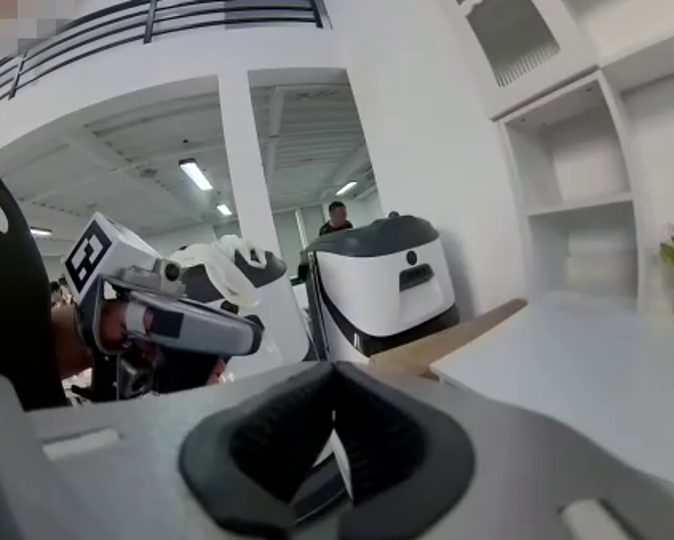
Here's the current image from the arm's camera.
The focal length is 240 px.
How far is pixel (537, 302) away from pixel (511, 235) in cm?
That's roughly 35.3 cm.

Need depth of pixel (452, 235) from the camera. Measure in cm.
Its depth is about 111.6 cm.

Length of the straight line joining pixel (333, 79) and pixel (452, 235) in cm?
I'd say 165.3 cm.

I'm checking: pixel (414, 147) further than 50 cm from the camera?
yes

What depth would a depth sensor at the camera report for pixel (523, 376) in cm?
It's 34.5 cm away.

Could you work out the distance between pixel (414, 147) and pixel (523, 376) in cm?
Close to 122.0 cm.

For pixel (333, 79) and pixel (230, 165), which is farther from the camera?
It's pixel (333, 79).

